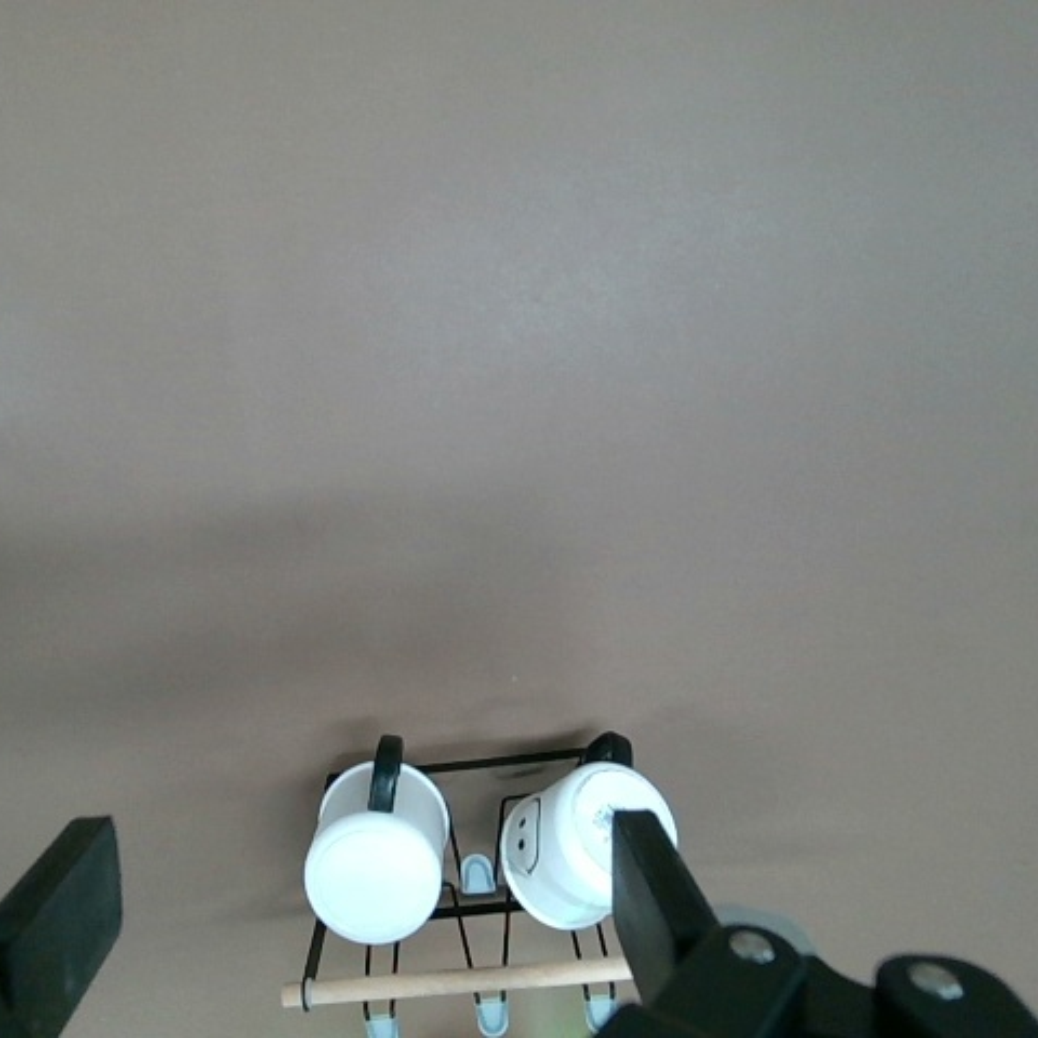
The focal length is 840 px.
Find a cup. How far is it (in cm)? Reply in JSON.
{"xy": [377, 853], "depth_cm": 53.3}
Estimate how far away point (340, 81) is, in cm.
58.1
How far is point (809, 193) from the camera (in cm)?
58.5
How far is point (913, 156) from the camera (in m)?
0.579
